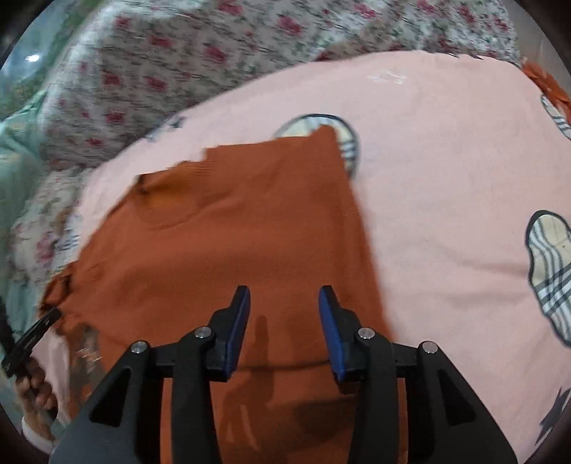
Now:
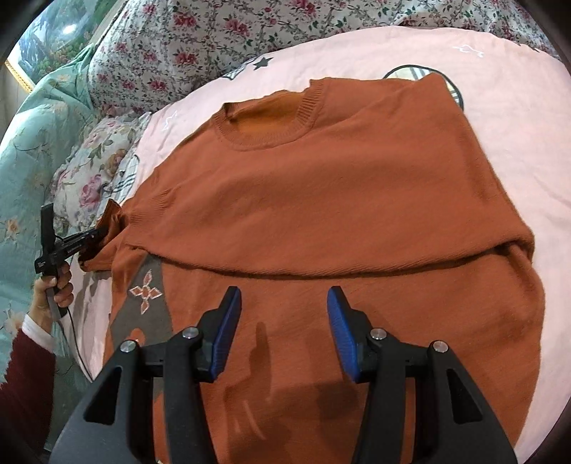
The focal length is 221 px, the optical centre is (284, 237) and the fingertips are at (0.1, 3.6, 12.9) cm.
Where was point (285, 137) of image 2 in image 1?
[181, 216]
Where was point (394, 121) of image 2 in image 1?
[271, 195]
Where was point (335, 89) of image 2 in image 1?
[223, 160]
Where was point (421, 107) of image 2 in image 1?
[299, 175]
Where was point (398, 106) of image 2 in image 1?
[277, 176]
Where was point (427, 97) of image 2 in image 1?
[306, 162]
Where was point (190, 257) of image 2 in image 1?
[113, 332]
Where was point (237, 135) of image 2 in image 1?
[145, 212]
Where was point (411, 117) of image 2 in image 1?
[288, 189]
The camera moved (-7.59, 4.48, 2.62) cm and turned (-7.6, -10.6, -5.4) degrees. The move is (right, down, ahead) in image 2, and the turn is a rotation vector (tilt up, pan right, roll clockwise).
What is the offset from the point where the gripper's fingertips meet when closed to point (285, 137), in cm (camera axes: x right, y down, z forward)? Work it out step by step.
Same point in image 1: (181, 216)
Lens distortion: too large to triangulate
Estimated depth ≈ 21.4 cm
Right of the camera ≈ 0.1 cm
Down from the camera ≈ -10.5 cm
Offset = (right, down, depth) - fingertips = (0.1, -10.5, 21.4) - (0.1, 3.6, 12.9) = (0.0, -14.1, 8.5) cm
Between the fingers? no
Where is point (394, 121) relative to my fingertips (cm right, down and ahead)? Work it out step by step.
Same point in image 1: (271, 195)
Lens distortion: too large to triangulate
Estimated depth ≈ 16.2 cm
Right of the camera ≈ 10.0 cm
Down from the camera ≈ -10.5 cm
Offset = (right, down, depth) - fingertips = (10.0, -10.5, 16.2) - (0.1, 3.6, 12.9) = (9.9, -14.1, 3.3) cm
Between the fingers? no
